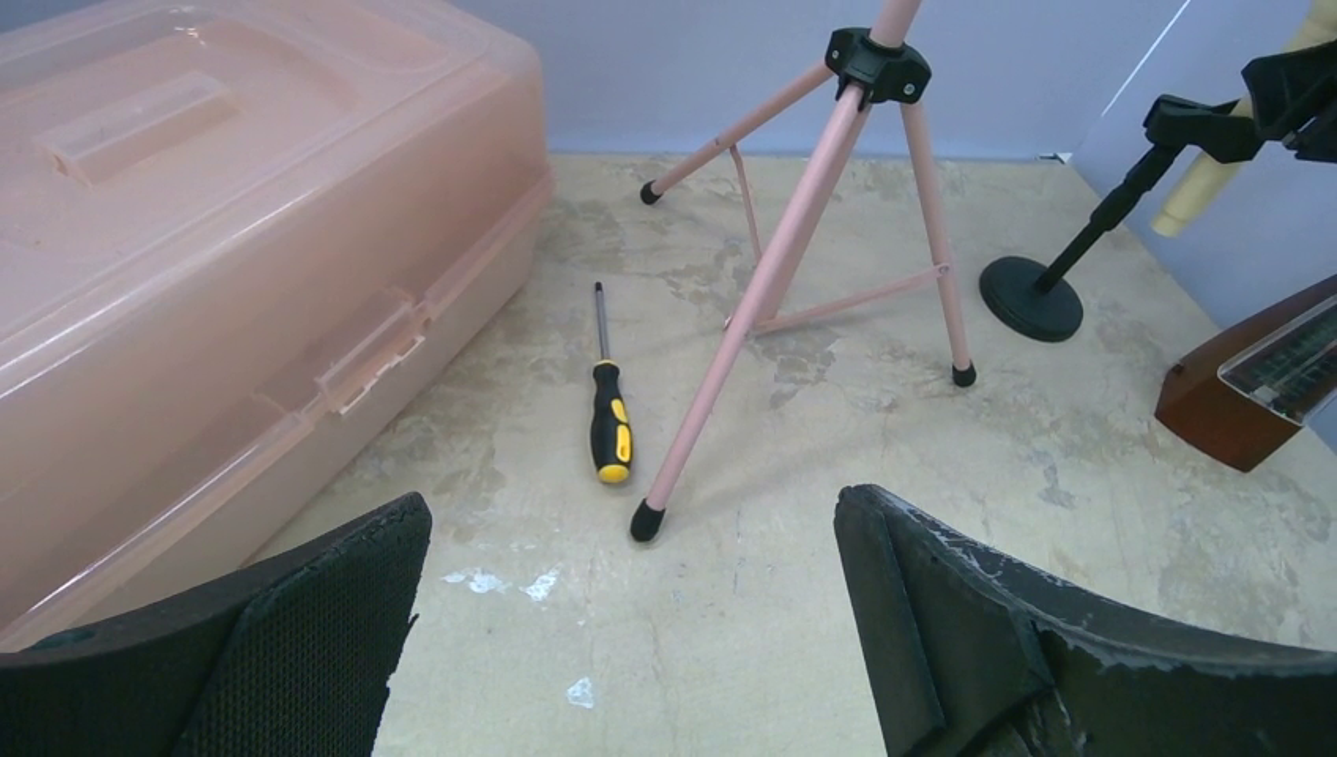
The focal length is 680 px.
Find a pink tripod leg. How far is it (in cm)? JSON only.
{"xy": [814, 188], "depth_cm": 38.8}
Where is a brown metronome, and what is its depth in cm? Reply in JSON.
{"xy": [1251, 382], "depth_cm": 58.3}
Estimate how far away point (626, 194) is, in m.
0.683
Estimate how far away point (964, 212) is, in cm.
79.3
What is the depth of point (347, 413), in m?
0.364
